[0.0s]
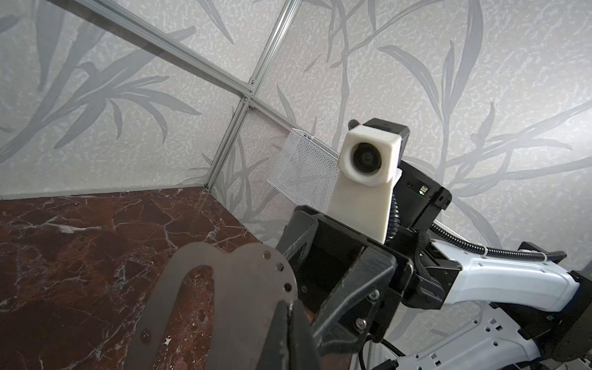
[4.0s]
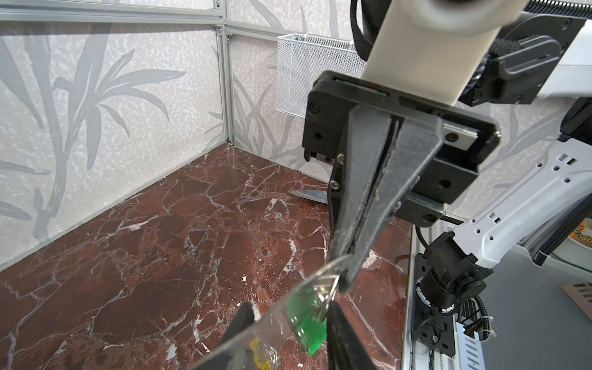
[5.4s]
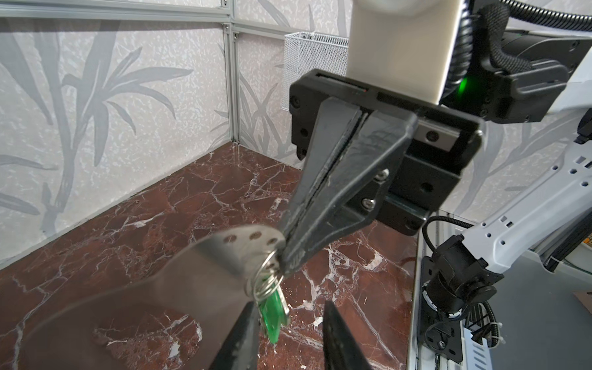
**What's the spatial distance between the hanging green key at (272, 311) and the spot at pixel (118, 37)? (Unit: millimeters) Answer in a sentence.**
In the real scene, the hanging green key at (272, 311) and the spot at pixel (118, 37) are separated by 653 millimetres, point to point.

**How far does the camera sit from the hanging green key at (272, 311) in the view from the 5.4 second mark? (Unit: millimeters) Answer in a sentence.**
The hanging green key at (272, 311) in the view from the 5.4 second mark lies at roughly 97 millimetres from the camera.

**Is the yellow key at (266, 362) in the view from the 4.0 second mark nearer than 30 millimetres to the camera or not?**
no

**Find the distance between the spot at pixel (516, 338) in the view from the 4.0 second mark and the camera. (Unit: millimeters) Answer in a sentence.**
The camera sees the spot at pixel (516, 338) in the view from the 4.0 second mark at a depth of 433 millimetres.

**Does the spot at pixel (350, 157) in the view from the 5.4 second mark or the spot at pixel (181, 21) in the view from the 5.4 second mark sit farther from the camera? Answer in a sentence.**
As for the spot at pixel (350, 157) in the view from the 5.4 second mark and the spot at pixel (181, 21) in the view from the 5.4 second mark, the farther away is the spot at pixel (181, 21) in the view from the 5.4 second mark.

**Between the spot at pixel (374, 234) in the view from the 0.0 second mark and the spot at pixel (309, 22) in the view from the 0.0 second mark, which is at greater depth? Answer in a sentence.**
Of the spot at pixel (374, 234) in the view from the 0.0 second mark and the spot at pixel (309, 22) in the view from the 0.0 second mark, the one with the larger depth is the spot at pixel (309, 22) in the view from the 0.0 second mark.

